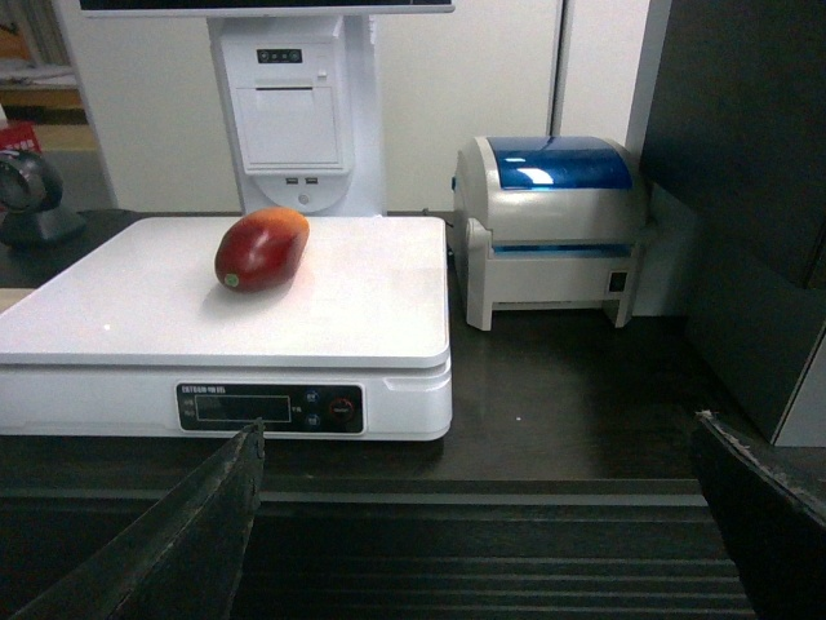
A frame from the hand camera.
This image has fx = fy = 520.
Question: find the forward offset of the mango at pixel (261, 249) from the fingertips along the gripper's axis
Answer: around 29.9 cm

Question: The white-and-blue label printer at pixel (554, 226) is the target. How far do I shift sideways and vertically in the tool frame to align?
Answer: right 10.9 cm; down 9.7 cm

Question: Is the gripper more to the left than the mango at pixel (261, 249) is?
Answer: no

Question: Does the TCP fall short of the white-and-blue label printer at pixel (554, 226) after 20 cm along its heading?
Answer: yes

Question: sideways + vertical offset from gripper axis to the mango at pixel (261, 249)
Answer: left 13.7 cm; down 8.4 cm

